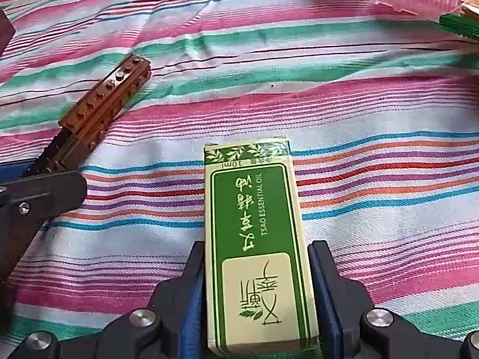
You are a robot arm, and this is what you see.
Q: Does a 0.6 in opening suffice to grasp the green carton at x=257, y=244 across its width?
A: nope
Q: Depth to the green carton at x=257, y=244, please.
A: 10.1 cm
